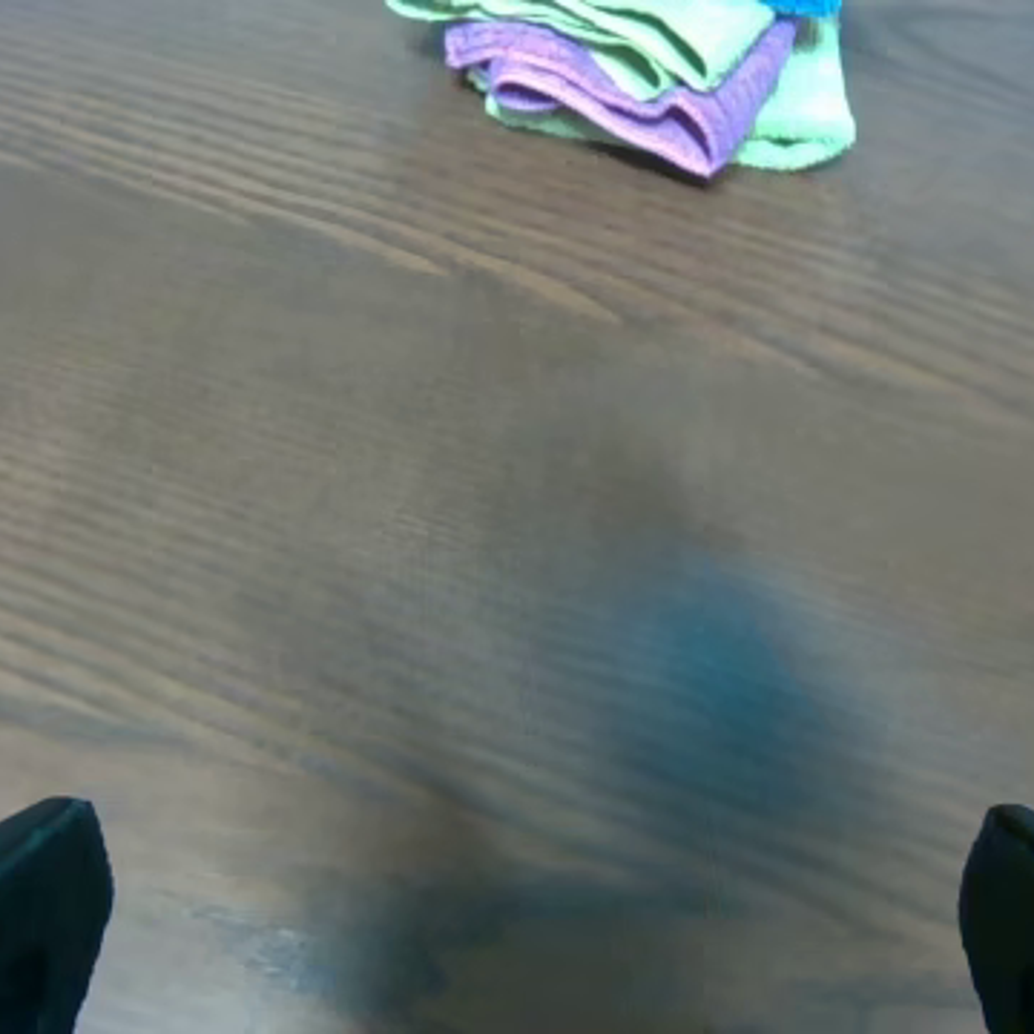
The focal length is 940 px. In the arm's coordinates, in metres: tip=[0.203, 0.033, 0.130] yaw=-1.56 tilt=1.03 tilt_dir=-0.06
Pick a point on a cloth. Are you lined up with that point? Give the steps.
Cloth: at (687, 127)
Going straight down, the gripper lands at: (448, 992)
Error right in the image: about 0.072 m
Error up in the image: about 0.287 m
Image right, in the arm's axes = (cos(yaw), sin(yaw)) = (cos(-1.56), sin(-1.56)) = (0.011, -1.000)
Image up, in the arm's axes = (-sin(yaw), cos(yaw)) = (1.000, 0.011)
Move = error right * image right + error up * image up = 0.072 * (0.011, -1.000) + 0.287 * (1.000, 0.011) = (0.288, -0.069) m
New position = tip + move = (0.203, 0.033) + (0.288, -0.069) = (0.491, -0.036) m
Distance to move = sqrt(0.288^2 + (-0.069)^2) = 0.296 m
Lined up (within 0.02 m)? 0.296 >= 0.02, so no
